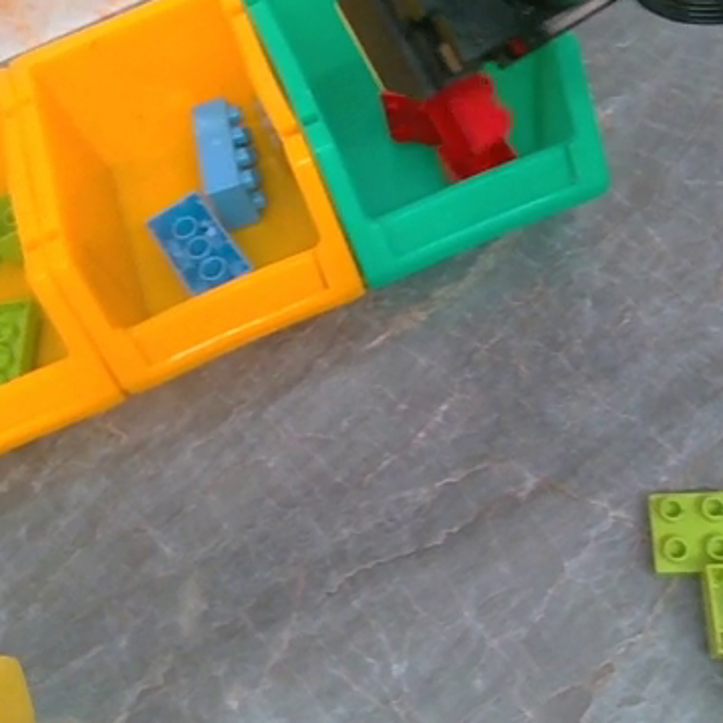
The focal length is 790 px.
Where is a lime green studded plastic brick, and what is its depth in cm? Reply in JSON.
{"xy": [699, 530], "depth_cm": 31.0}
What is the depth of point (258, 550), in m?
0.35
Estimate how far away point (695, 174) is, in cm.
38.9
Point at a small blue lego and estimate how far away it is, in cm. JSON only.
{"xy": [194, 240], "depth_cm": 39.5}
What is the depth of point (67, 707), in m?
0.34
